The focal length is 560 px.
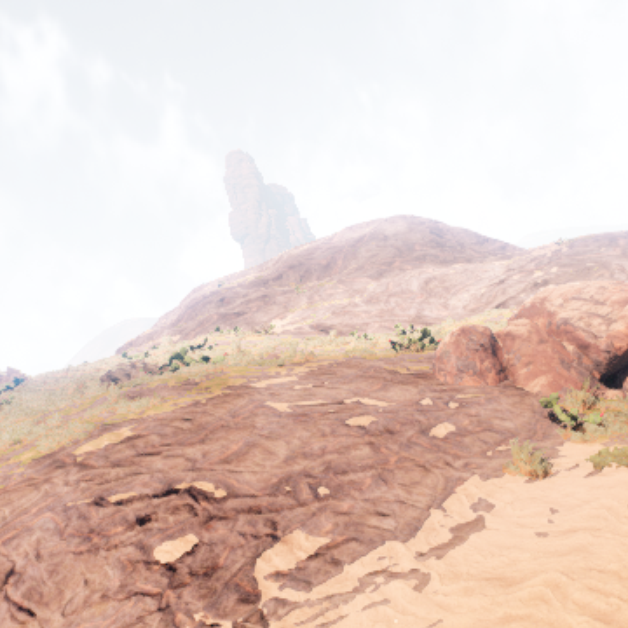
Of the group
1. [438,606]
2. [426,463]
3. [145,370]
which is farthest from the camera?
[145,370]

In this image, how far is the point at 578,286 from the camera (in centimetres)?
1063

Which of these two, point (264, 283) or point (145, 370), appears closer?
point (145, 370)

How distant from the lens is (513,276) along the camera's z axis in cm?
3083

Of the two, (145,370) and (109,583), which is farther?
(145,370)

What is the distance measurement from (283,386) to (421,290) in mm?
23865

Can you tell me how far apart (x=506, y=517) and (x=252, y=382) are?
5598 millimetres

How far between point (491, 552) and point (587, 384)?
4.57m

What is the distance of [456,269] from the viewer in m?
35.3

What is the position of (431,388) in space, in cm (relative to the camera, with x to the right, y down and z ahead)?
(201, 127, 916)

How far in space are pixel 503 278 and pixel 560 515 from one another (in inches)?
1095

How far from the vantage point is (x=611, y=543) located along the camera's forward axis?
13.4 feet

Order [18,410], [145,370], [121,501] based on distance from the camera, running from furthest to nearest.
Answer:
[145,370] → [18,410] → [121,501]

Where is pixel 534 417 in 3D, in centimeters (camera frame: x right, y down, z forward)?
(323, 153, 774)

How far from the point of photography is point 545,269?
99.5ft

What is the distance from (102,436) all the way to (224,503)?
264 cm

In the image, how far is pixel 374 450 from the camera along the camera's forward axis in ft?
22.4

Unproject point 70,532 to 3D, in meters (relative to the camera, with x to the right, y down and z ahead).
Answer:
(-2.33, 2.15, 5.69)

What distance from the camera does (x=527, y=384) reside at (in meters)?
9.03

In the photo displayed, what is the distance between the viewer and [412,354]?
12.2 metres

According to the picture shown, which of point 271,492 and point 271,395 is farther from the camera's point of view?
point 271,395

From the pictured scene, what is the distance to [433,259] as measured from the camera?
132 feet

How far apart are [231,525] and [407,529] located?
5.70 ft
